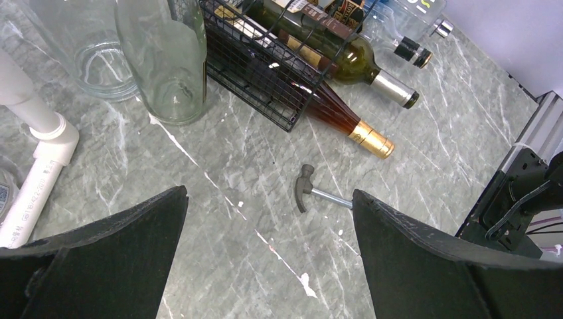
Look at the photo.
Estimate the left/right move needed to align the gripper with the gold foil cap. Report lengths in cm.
Best guess: 12.3 cm to the right.
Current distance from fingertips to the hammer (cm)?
approx 24.2 cm
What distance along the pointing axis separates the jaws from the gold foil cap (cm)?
That'd be 19.7 cm.
